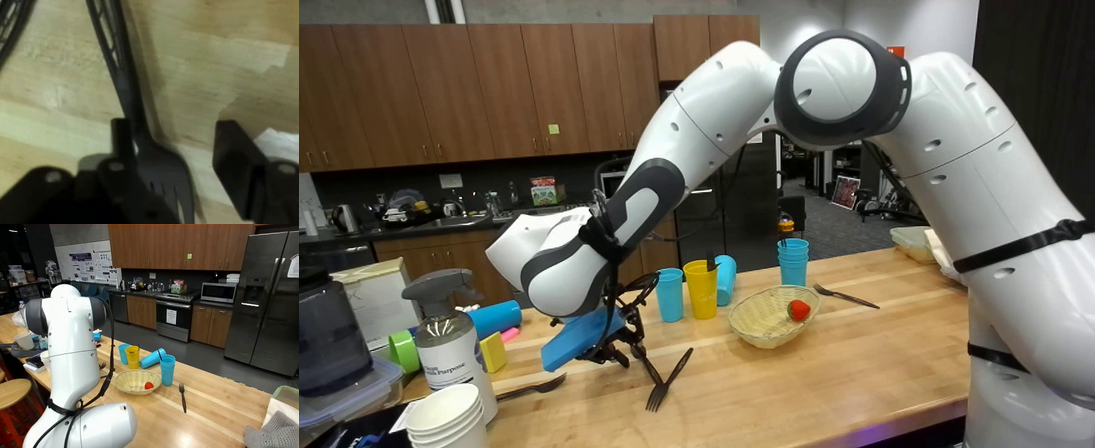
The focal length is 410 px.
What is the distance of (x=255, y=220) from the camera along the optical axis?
142 mm

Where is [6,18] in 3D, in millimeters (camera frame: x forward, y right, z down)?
(181, -65, -42)

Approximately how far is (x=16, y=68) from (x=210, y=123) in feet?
0.317

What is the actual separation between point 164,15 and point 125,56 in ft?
0.073

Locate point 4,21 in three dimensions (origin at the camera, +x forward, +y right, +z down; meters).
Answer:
(0.182, -0.066, -0.041)

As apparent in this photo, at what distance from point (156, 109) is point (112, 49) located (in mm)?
33

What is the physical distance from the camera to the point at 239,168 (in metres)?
0.153

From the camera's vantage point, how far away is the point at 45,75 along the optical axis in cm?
19.1

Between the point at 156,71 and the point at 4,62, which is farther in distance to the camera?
the point at 4,62

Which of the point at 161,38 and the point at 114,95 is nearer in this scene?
the point at 161,38

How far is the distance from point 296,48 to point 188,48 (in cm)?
3.7

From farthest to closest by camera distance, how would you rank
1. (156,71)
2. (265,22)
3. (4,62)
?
(4,62), (156,71), (265,22)

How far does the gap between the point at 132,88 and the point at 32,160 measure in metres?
0.090

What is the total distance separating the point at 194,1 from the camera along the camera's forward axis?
0.148m

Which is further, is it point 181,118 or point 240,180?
point 181,118

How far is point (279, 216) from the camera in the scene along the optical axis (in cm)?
11.1

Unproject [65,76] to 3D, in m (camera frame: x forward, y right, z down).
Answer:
(0.187, -0.039, -0.017)

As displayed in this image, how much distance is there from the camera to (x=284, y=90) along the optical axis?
154 mm

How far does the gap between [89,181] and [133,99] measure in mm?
55

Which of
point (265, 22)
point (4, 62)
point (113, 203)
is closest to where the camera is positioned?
point (113, 203)

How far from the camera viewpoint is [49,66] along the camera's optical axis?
0.188 m

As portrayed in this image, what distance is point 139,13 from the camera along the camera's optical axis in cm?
15.8

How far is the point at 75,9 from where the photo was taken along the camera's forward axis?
0.548 ft
